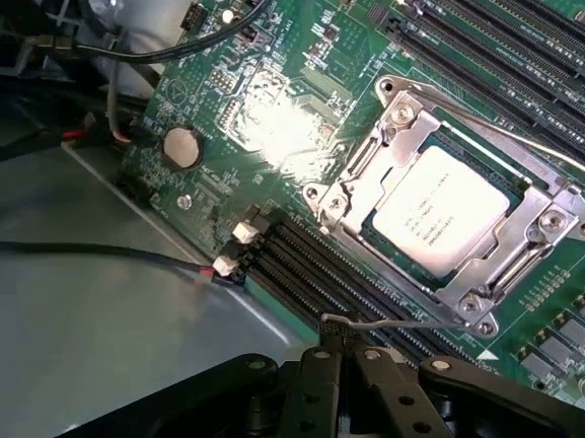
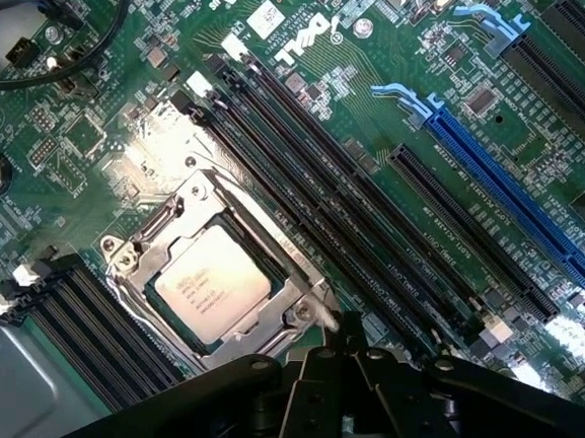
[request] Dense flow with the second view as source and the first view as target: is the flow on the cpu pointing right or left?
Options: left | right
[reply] right
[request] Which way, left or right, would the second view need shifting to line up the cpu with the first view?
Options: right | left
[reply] right
